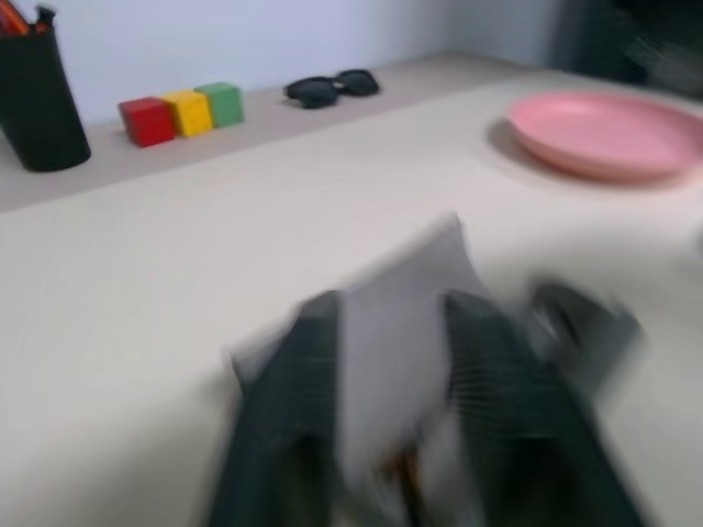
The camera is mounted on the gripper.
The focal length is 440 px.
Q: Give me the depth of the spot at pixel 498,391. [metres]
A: 0.066 metres
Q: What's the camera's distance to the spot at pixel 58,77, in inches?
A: 15.0 inches
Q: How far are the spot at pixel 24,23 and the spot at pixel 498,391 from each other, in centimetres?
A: 46.8 centimetres
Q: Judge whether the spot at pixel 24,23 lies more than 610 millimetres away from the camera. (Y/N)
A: N
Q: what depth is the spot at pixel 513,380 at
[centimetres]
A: 6.6 centimetres
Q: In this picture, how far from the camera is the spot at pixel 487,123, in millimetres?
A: 481 millimetres
